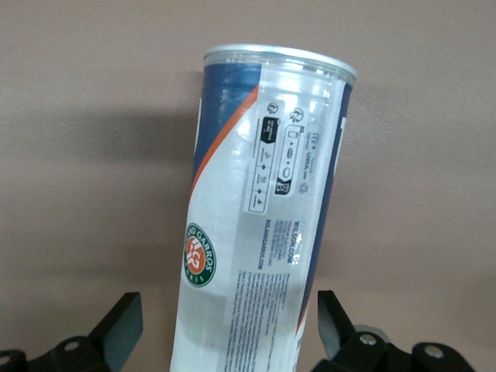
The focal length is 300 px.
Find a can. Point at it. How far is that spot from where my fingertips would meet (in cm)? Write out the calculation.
Where the fingertips would meet: pixel (230, 296), depth ≈ 16.4 cm
Can: pixel (274, 101), depth ≈ 11.7 cm
Forward = object depth − fingertip depth = 11.7 − 16.4 = -4.7 cm
Right of the fingertips ≈ 2.1 cm
Down from the fingertips ≈ -9.3 cm
Straight-line distance = √(forward² + right² + down²) = √((-4.7)² + 2.1² + (-9.3)²) = 10.6 cm
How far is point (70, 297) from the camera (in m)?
0.21
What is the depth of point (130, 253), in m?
0.21
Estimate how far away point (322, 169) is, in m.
0.13
